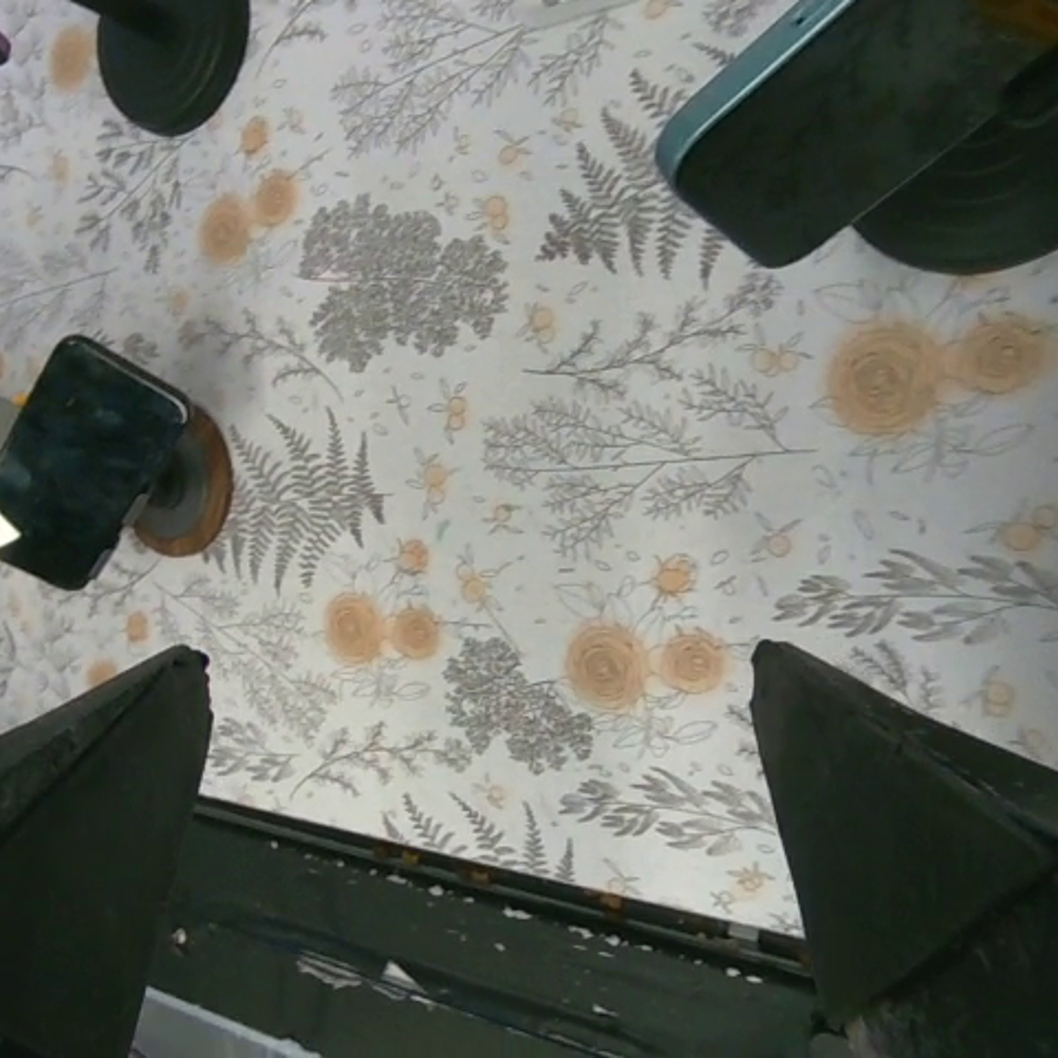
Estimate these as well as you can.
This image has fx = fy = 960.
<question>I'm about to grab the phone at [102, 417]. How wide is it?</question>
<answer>0.073 m</answer>
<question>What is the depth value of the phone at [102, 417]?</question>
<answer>0.472 m</answer>
